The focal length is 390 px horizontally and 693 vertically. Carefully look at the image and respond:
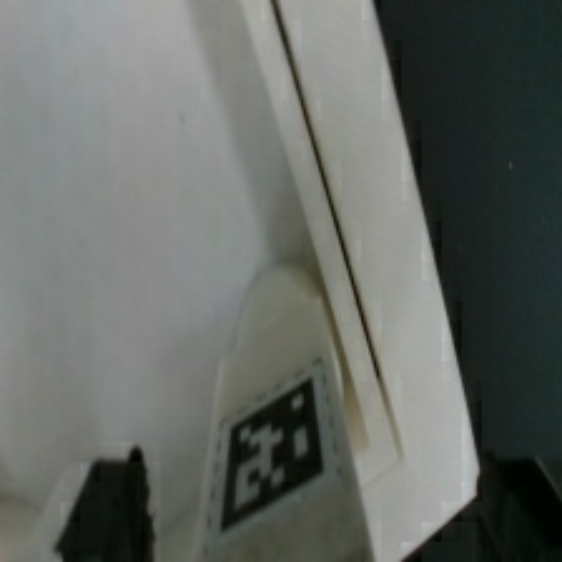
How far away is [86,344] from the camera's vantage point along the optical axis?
0.453 feet

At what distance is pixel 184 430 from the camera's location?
0.146 m

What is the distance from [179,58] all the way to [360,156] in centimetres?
5.9

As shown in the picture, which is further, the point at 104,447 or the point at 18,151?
the point at 104,447

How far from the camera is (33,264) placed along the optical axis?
13.2 cm

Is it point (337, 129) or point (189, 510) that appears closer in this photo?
point (337, 129)

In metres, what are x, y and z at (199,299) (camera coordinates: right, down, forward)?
(-0.030, 0.005, 0.137)

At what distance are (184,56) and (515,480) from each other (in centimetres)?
10.6

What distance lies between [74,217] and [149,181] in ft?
0.084

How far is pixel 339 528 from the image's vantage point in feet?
0.216

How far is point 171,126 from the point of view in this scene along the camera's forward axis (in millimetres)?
126

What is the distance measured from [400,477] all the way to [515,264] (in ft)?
0.207

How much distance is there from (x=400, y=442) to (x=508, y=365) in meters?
0.057

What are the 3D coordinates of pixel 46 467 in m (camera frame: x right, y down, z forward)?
(-0.088, 0.040, 0.146)

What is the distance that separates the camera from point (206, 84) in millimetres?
124

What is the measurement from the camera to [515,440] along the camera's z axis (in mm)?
156

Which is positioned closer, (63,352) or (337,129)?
(337,129)

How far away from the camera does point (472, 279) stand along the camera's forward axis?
14.3 cm

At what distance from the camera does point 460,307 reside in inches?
5.70

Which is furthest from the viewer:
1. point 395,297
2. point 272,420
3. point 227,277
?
point 227,277

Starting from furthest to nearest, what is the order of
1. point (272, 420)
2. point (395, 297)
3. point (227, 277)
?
point (227, 277), point (395, 297), point (272, 420)

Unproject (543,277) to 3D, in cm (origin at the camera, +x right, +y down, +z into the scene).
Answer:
(9.4, 0.0, 14.4)

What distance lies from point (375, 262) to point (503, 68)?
2.43 inches
